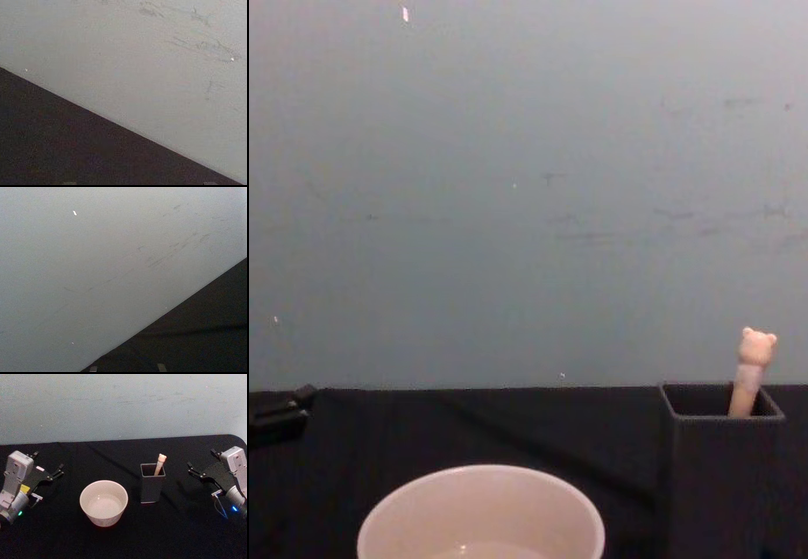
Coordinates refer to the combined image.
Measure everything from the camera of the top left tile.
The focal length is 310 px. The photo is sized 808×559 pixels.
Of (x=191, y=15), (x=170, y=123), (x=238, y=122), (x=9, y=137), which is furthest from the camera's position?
(x=170, y=123)

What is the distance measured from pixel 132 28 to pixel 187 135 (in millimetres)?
168

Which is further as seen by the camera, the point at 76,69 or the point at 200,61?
the point at 76,69

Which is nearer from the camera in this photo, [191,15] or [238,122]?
[191,15]

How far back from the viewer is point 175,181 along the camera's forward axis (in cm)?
38.6

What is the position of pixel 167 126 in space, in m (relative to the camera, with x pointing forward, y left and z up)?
(0.441, -0.063, -0.048)

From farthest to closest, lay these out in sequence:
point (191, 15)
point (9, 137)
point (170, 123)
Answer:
point (170, 123) > point (191, 15) > point (9, 137)

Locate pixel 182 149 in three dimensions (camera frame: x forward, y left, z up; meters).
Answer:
(0.447, -0.085, -0.082)

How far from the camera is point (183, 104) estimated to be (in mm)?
422

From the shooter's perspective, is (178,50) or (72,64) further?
(72,64)

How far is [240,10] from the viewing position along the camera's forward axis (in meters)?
0.361

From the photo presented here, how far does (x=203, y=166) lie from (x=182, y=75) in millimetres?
134

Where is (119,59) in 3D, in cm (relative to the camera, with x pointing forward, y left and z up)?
(42.5, 0.5, 4.5)

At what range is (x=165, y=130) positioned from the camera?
44.4 centimetres

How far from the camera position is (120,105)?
449 millimetres

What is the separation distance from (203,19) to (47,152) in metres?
0.241

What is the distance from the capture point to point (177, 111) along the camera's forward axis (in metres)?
0.429

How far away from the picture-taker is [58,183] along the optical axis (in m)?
0.316

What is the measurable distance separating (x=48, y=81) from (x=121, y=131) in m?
0.134

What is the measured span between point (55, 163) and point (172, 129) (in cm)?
17.7

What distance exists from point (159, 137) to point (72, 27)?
199 mm

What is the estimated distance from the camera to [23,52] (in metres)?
0.464

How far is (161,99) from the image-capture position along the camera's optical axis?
16.90 inches
